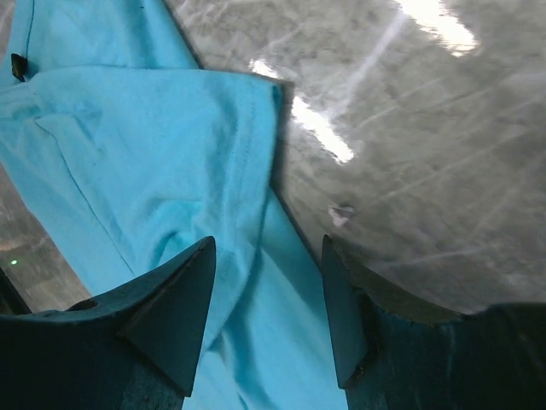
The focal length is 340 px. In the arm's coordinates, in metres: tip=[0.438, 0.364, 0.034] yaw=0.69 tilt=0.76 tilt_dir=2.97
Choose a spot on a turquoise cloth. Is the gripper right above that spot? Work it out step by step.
Turquoise cloth: pixel (137, 151)
Spot straight below the gripper: (276, 238)
Gap right in the picture ~ -0.095 m
Gap up in the picture ~ 0.031 m
Picture right, in the arm's axes = (cos(yaw), sin(yaw)) = (cos(0.69), sin(0.69)) = (0.771, 0.637)
Picture up, in the arm's axes = (-sin(yaw), cos(yaw)) = (-0.637, 0.771)
Move = gap right * picture right + gap up * picture up = -0.095 * (0.771, 0.637) + 0.031 * (-0.637, 0.771) = (-0.093, -0.037) m
Goal = tip + move = (0.438, 0.364) + (-0.093, -0.037) = (0.345, 0.327) m
Length of the move = sqrt((-0.093)**2 + (-0.037)**2) = 0.100 m
Lined up (within 0.02 m)? 0.100 >= 0.02, so no
